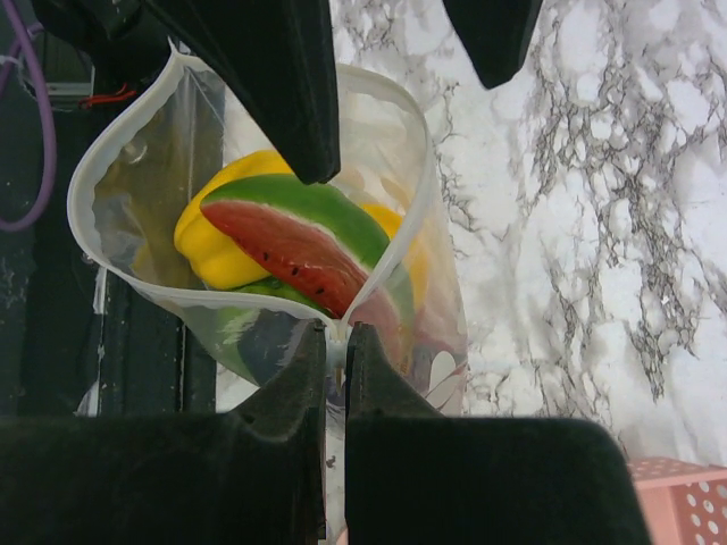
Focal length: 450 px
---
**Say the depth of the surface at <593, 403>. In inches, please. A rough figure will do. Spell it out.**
fifteen inches

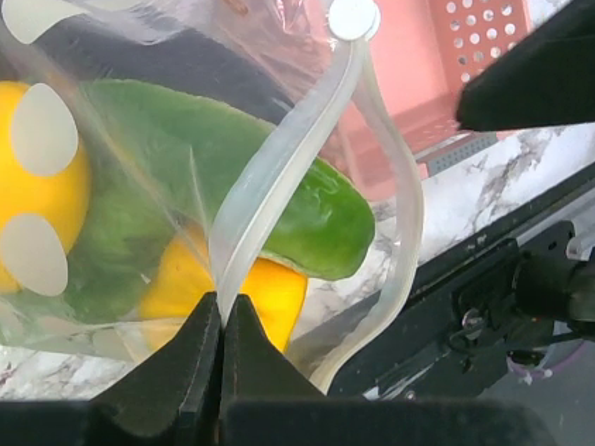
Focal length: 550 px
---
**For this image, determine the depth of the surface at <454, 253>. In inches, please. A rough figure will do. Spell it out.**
twenty-one inches

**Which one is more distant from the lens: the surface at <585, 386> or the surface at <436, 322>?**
the surface at <585, 386>

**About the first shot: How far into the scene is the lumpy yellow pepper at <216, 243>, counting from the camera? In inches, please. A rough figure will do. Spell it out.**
ten inches

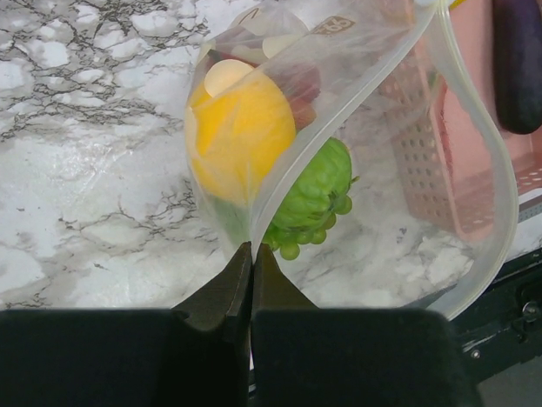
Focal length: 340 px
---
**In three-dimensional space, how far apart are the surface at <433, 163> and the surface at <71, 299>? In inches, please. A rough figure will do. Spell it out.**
fifteen inches

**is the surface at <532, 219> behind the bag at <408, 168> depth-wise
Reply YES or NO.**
YES

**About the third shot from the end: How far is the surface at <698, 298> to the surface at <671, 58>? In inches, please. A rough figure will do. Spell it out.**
ten inches

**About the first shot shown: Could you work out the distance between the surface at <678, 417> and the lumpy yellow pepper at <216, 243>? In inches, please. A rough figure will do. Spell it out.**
sixteen inches

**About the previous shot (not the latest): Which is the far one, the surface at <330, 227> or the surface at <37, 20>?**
the surface at <330, 227>

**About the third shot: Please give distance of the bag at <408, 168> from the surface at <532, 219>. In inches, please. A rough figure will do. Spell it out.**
nine inches

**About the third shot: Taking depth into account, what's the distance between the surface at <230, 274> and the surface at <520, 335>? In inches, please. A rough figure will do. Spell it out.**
twenty-one inches

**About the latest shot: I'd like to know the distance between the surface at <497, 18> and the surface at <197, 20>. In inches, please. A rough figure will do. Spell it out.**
thirteen inches

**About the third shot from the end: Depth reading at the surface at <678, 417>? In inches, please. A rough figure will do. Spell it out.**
fifteen inches

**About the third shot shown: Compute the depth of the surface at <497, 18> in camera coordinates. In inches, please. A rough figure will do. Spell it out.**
fifteen inches

